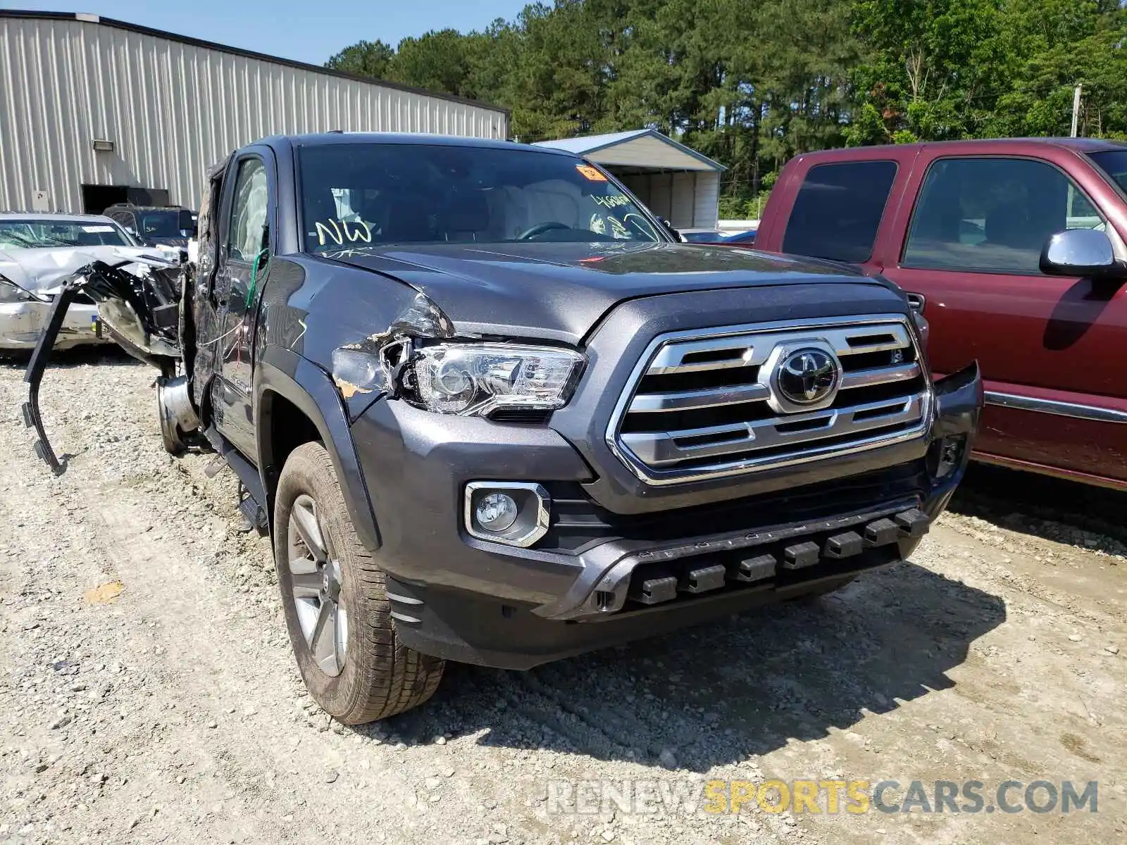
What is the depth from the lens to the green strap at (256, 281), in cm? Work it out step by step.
Opposite edges: (264, 247), (250, 308)
Physical span across the line of sight ≈ 25.0 cm
Span in pixels = √((264 - 250)² + (308 - 247)²) = 63 px
Focal length ≈ 890 px
Distance = focal length · physical span / span in pixels = 890 · 25.0 / 63 = 353.2 cm
